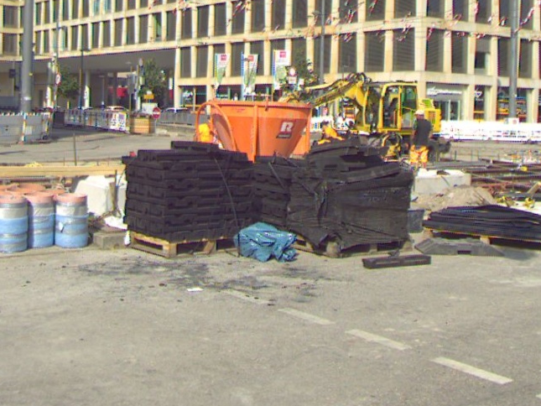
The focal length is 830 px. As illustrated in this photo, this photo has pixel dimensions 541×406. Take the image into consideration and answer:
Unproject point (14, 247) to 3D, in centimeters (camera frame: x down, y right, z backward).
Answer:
(42, -247, -784)

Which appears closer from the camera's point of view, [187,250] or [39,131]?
[187,250]

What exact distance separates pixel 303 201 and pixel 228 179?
80 centimetres

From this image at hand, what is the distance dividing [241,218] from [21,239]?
221 centimetres

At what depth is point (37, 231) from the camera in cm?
817

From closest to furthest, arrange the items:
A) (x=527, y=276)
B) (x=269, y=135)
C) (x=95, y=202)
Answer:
(x=527, y=276), (x=95, y=202), (x=269, y=135)

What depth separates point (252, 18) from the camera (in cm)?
7277

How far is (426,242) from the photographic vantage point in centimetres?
893

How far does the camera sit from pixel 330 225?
8.38 m

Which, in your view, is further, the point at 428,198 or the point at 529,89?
the point at 529,89

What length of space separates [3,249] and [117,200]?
1995 millimetres

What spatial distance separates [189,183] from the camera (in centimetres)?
830

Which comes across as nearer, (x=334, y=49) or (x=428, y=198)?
(x=428, y=198)

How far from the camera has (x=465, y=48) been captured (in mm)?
62864

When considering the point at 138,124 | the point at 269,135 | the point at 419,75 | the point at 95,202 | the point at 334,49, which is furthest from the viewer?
the point at 334,49

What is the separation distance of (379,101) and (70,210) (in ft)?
83.5

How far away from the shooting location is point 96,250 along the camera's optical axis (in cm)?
793

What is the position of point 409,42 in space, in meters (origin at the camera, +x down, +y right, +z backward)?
(-11.00, 9.80, -59.38)

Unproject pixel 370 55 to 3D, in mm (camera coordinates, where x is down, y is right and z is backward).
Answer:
(-10720, 7426, -62804)

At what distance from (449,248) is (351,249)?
100 cm

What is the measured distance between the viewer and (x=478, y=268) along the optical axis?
7685 mm

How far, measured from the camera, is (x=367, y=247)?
28.4 ft

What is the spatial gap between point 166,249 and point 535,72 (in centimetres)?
6563
